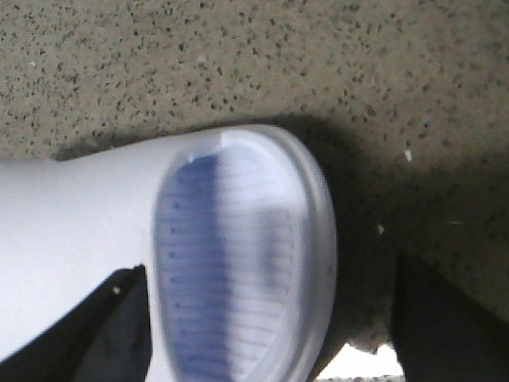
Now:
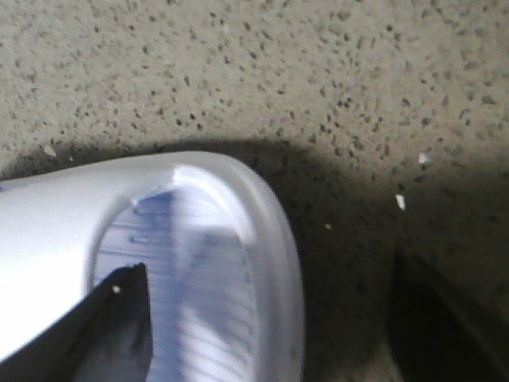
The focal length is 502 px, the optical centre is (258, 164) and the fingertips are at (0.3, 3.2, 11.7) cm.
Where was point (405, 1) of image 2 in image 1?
out of view
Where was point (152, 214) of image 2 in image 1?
[195, 181]
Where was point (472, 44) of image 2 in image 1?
[460, 23]
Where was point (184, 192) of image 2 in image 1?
[231, 152]
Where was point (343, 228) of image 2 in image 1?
[361, 183]
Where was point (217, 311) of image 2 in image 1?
[260, 253]
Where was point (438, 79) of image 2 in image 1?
[434, 53]
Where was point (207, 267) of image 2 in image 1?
[254, 216]
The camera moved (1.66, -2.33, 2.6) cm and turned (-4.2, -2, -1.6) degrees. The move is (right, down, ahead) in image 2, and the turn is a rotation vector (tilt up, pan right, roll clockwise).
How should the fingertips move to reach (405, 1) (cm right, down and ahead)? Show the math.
Match in image 1: out of view, so can't triangulate
Depth by eye ≈ 13.5 cm
Right of the camera = (x − centre x) × depth / focal length = (405 − 258) × 13.5 / 502 = 4.0 cm
Down from the camera = (y − centre y) × depth / focal length = (1 − 164) × 13.5 / 502 = -4.4 cm
Offset = (right, down, depth) − fingertips = (4.0, -4.4, 13.5) − (0.3, 3.2, 11.7) = (3.7, -7.6, 1.8) cm
Between the fingers? no
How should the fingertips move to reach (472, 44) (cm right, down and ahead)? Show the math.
Match in image 1: (460, 23)
Lens distortion: small
With the camera's turn undone = (460, 23) rotated by (4.2, 2, 1.6) degrees = (490, -14)
Shift in y = -14 − 44 = -58 px
Pixels from centre = -14 − 164 = -178 px
Depth = (focal length × move down − pixels from centre × move ahead) / shift = (502 × (-2.33) − (-178) × 2.6) / (-58) = (-1169.66 − (-462.8)) / (-58) = -706.86 / (-58) = 12.2 cm
Right of the camera = (x − centre x) × depth / focal length = (472 − 258) × 12.2 / 502 = 5.2 cm
Down from the camera = (y − centre y) × depth / focal length = (44 − 164) × 12.2 / 502 = -2.9 cm
Offset = (right, down, depth) − fingertips = (5.2, -2.9, 12.2) − (0.3, 3.2, 11.7) = (4.9, -6.1, 0.5) cm
Between the fingers? no
